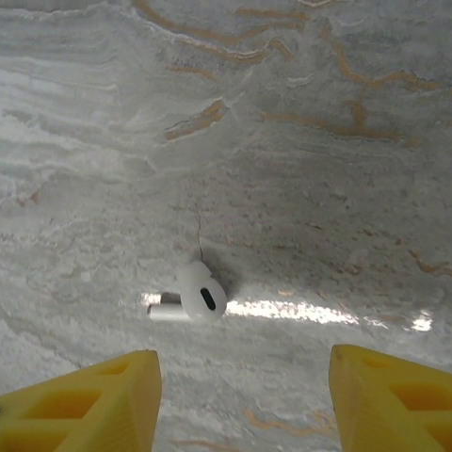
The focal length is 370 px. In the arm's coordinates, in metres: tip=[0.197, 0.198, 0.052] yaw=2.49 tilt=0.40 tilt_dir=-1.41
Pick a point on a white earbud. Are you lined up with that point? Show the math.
White earbud: at (202, 294)
Where the gripper would land: (277, 306)
Error right in the image ≈ -0.023 m
Error up in the image ≈ 0.007 m
Image right, in the arm's axes = (cos(yaw), sin(yaw)) = (cos(2.49), sin(2.49)) = (-0.795, 0.606)
Image up, in the arm's axes = (-sin(yaw), cos(yaw)) = (-0.606, -0.795)
Move = error right · image right + error up · image up = -0.023 · (-0.795, 0.606) + 0.007 · (-0.606, -0.795) = (0.014, -0.020) m
New position = tip + move = (0.197, 0.198) + (0.014, -0.020) = (0.211, 0.178) m
Distance to move = √(0.014² + (-0.020)²) = 0.024 m
Lined up (within 0.02 m)? 0.024 ≥ 0.02, so no
